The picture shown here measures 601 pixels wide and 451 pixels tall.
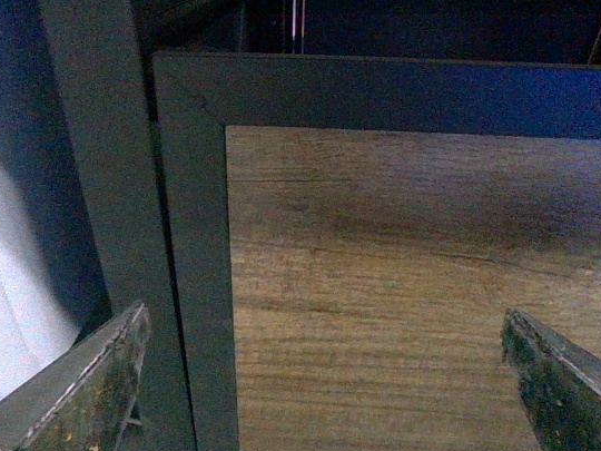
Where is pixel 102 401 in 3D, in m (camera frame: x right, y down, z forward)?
(-0.035, 0.031, 0.076)

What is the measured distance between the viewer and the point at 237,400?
283mm

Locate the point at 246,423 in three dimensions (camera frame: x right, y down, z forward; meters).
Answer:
(-0.036, 0.133, 0.295)

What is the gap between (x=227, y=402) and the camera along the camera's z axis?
28.3 cm

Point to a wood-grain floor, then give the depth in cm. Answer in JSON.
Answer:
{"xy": [397, 324], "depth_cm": 25.0}

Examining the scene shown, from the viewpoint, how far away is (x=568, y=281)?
23.0 cm

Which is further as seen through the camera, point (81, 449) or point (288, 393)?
point (288, 393)

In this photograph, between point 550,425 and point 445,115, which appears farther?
point 445,115

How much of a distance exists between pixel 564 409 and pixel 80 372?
86 millimetres

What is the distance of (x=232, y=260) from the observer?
0.224 metres

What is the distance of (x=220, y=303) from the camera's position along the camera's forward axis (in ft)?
0.785

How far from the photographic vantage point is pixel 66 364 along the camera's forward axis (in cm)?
7.6

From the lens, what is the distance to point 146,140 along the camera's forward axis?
0.188 m

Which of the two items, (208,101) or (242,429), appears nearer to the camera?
(208,101)

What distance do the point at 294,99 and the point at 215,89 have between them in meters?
0.031

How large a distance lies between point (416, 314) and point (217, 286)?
0.360ft

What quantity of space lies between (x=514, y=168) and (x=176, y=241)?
16.0cm

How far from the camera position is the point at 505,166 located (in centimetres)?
19.8
